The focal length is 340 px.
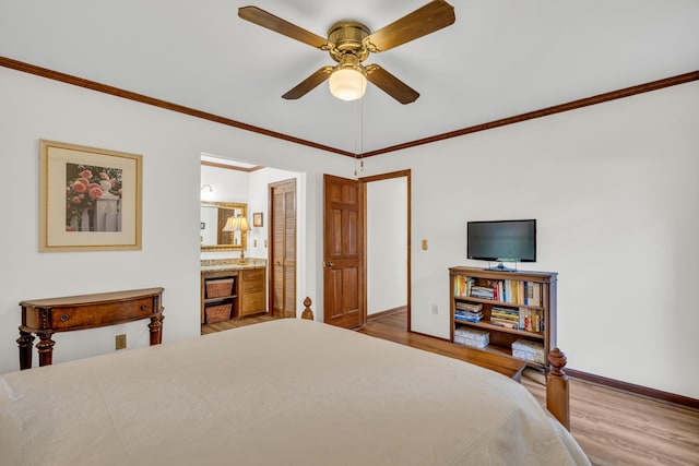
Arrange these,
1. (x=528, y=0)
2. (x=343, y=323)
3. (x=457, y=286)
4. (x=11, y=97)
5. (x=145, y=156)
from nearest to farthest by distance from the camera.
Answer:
(x=528, y=0) → (x=11, y=97) → (x=145, y=156) → (x=457, y=286) → (x=343, y=323)

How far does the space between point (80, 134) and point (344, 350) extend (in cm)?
262

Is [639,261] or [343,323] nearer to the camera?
[639,261]

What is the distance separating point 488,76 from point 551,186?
129 cm

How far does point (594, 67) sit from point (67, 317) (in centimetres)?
406

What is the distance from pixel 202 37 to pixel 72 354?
251cm

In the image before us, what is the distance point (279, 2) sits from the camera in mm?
1765

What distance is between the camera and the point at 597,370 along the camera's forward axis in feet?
9.47

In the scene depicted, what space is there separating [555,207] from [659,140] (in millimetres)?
868

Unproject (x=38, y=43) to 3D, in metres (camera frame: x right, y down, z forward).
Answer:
(-1.95, -1.19, 2.11)

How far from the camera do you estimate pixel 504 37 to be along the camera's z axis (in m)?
2.03

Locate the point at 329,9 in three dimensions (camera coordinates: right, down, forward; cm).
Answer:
(-11, -120, 180)

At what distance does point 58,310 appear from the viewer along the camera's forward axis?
88.4 inches

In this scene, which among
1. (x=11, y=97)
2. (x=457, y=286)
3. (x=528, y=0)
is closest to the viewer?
(x=528, y=0)

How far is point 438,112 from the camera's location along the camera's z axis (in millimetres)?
3281

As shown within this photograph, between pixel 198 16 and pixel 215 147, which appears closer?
pixel 198 16

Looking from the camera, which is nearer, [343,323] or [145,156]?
[145,156]

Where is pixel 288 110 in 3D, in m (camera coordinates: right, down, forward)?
(-0.58, -1.16, 3.20)

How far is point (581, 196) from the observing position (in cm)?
299

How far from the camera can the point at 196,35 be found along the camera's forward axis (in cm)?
204

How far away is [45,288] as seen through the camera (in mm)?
2445

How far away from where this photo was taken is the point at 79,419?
1038 mm

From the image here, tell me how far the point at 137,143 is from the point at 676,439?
4433mm
